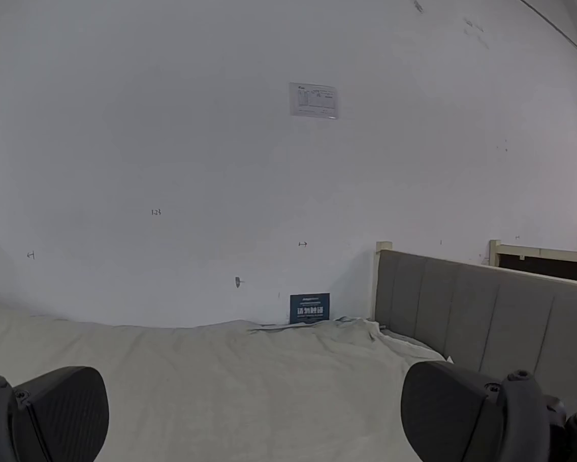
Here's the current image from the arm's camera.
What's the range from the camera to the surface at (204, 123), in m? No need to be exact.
approx. 1.12 meters
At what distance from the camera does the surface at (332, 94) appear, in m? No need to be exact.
approx. 1.24 meters
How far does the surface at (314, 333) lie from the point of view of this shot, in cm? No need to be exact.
approx. 104 centimeters
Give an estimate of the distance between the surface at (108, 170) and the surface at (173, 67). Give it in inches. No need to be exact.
approx. 21 inches
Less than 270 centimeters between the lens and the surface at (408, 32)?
yes
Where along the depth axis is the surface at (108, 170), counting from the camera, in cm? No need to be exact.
approx. 104 centimeters
